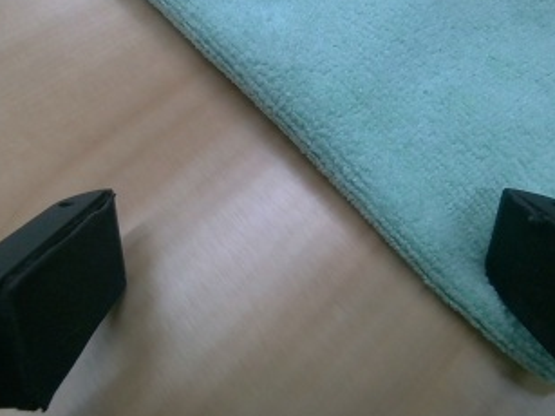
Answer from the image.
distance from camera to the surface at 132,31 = 12.8 cm
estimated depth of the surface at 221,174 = 10.9 cm
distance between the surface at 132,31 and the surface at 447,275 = 11.9 cm
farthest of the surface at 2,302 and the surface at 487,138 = the surface at 487,138
